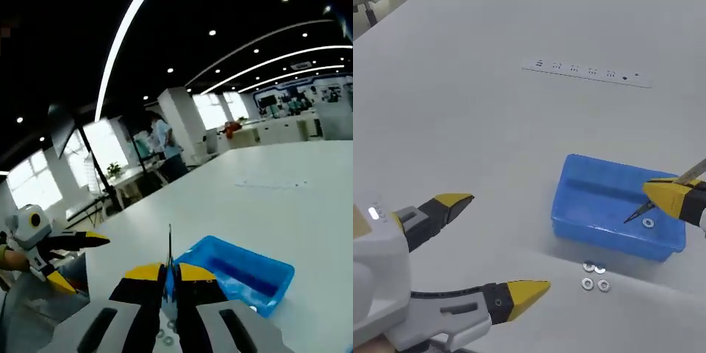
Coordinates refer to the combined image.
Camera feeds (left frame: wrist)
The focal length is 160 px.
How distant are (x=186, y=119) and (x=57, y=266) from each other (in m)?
3.870

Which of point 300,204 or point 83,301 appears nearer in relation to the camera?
point 83,301

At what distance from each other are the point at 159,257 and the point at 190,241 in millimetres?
83

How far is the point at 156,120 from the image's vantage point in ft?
6.993

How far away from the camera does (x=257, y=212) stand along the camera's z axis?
335 mm

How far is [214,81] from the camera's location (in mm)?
4416

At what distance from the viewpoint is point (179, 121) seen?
3.766 m

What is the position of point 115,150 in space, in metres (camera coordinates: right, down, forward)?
(-1.701, -0.759, 4.123)

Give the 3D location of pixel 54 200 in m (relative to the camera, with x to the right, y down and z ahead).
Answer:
(-3.276, 0.579, 3.190)

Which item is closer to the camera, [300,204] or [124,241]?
[300,204]

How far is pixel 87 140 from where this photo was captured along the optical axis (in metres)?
0.844

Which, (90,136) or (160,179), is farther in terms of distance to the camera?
(90,136)

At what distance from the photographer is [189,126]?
3833 millimetres

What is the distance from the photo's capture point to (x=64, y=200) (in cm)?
336.3

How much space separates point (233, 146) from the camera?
2822mm

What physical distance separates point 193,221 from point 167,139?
1821 mm

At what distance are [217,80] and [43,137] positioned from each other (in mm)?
5437
